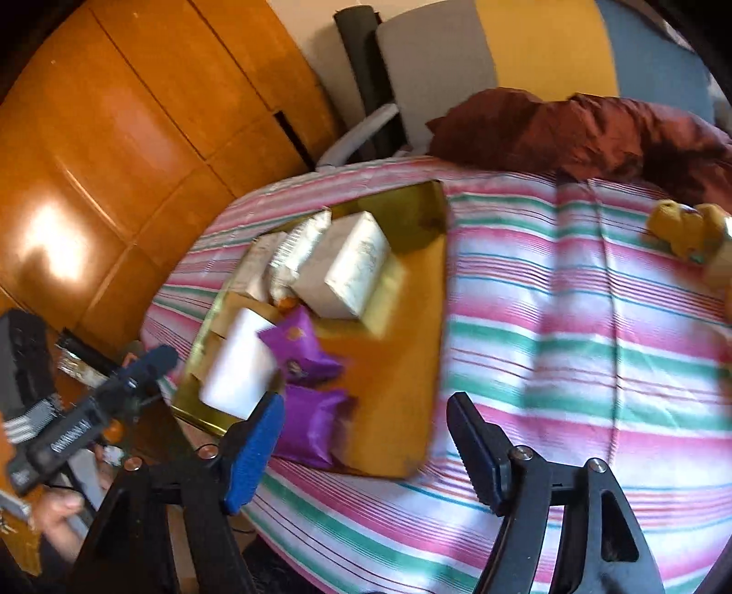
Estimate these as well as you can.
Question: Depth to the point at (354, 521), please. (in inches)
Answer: 6.4in

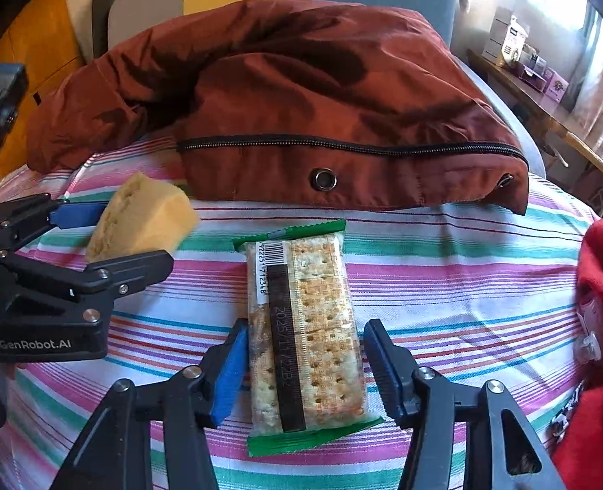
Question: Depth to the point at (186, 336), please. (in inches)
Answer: 4.6in

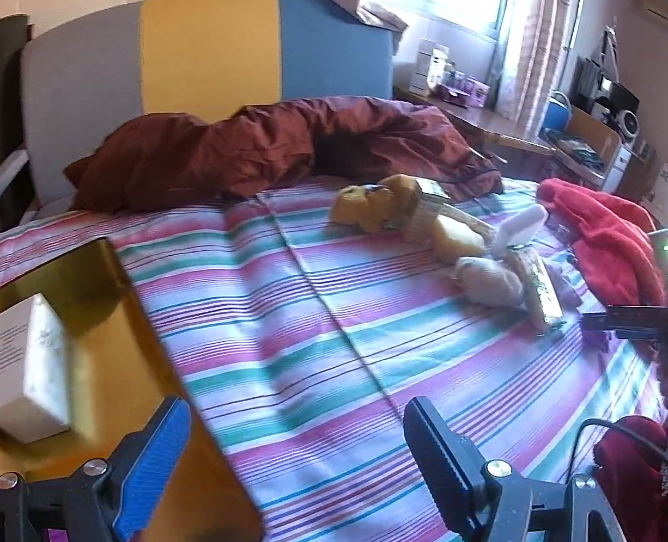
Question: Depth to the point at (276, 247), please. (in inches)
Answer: 13.4in

